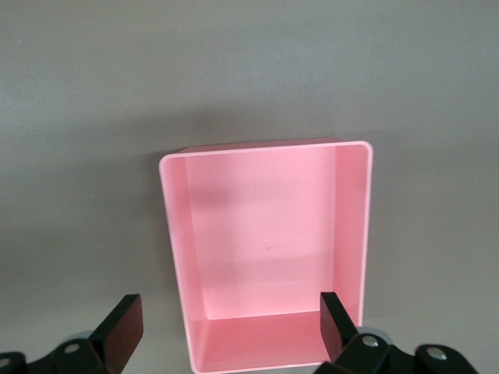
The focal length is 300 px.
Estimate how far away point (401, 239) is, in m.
0.489
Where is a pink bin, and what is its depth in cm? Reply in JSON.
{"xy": [266, 234], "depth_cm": 47.4}
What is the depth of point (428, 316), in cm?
53.8
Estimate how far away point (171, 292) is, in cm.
49.7
